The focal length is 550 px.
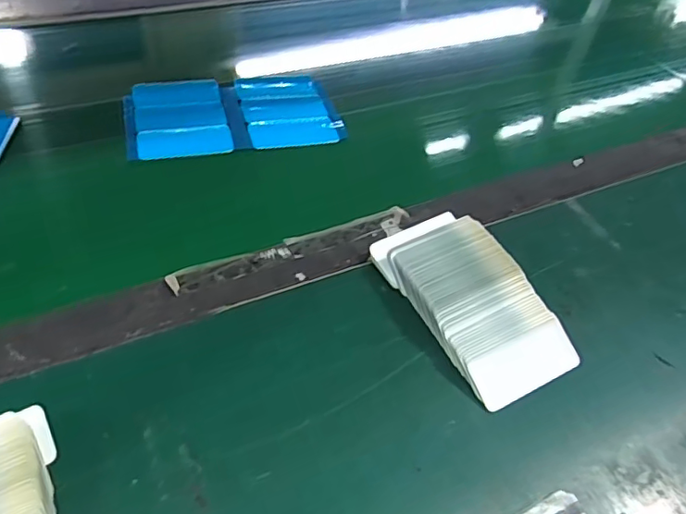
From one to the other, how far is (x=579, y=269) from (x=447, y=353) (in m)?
0.15

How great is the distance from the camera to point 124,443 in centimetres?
31.0

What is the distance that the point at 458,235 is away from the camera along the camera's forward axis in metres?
0.42

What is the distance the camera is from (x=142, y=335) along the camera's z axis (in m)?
0.36

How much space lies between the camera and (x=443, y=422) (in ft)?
1.14

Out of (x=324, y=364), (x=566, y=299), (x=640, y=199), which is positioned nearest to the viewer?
(x=324, y=364)

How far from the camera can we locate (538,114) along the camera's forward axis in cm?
219.6

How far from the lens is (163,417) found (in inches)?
12.73

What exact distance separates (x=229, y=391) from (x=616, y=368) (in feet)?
0.88

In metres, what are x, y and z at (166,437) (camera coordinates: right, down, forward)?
(-0.102, 0.104, 0.316)

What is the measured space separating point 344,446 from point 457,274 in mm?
144

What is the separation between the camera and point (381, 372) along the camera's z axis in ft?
1.20

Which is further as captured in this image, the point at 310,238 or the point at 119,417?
the point at 310,238

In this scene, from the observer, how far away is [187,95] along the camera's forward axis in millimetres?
547

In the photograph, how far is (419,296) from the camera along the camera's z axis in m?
0.38

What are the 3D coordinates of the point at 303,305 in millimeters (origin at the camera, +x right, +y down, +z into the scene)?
(-28, 35, 391)

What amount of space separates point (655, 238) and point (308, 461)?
36.4cm

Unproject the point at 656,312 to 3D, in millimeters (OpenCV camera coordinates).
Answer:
(245, 43, 428)

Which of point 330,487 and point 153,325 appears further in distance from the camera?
point 153,325

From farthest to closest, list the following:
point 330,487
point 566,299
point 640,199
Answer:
point 640,199, point 566,299, point 330,487

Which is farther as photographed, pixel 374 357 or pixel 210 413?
pixel 374 357

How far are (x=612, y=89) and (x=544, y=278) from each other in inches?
71.45

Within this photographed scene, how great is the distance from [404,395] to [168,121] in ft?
1.12
